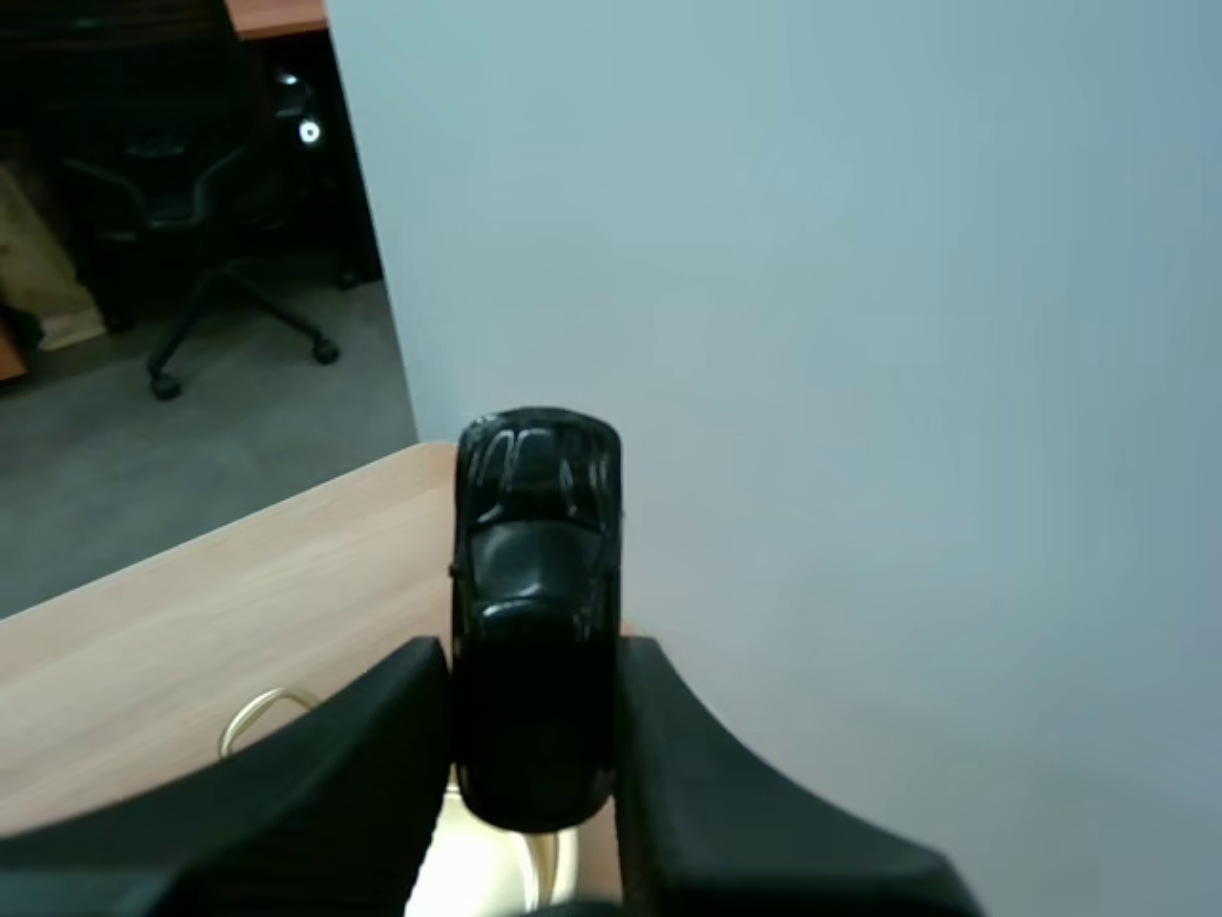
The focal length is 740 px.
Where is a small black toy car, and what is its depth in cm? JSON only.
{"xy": [535, 614], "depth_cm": 10.6}
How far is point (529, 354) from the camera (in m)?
0.481
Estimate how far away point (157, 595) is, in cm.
52.6
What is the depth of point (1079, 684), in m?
0.236
